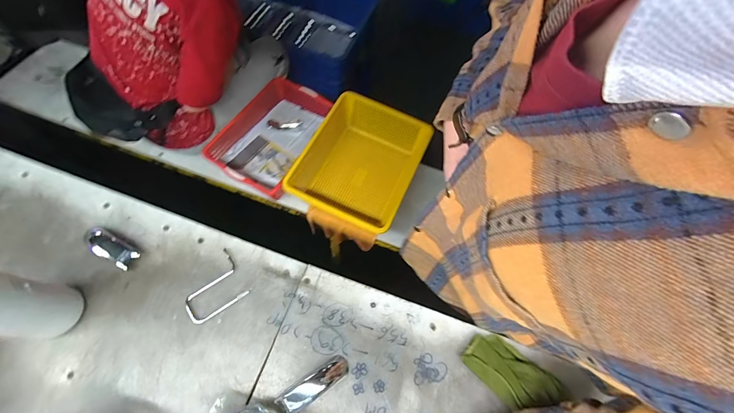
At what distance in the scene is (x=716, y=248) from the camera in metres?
0.130

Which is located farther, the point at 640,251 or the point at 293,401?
the point at 293,401

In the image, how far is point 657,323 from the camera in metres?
0.142

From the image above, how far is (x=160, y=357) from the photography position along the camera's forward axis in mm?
461

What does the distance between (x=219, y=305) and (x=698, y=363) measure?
0.524 m

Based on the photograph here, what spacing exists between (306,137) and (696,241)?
40.15 inches

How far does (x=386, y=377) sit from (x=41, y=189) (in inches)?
26.61

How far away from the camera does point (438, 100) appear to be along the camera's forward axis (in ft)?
6.836

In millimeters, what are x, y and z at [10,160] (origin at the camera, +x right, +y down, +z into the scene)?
(-652, -84, 575)

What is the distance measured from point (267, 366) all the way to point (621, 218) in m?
0.477

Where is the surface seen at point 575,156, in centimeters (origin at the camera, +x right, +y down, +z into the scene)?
(12.2, -2.9, 18.3)

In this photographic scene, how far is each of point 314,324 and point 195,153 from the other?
0.780 m

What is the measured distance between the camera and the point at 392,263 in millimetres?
1616

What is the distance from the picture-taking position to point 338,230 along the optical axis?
0.959 meters

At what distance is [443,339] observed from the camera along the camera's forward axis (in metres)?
0.496

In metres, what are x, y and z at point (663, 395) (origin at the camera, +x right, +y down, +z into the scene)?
(0.136, 0.087, 0.144)

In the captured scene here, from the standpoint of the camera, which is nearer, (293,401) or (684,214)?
(684,214)

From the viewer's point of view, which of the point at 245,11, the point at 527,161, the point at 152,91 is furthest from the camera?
the point at 245,11

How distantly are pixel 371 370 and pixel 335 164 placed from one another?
0.666 meters

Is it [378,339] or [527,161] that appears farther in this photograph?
[378,339]

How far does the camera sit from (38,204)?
0.541 m

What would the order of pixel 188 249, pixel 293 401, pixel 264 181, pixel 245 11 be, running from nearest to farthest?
pixel 293 401 < pixel 188 249 < pixel 264 181 < pixel 245 11

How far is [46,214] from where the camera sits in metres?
0.532
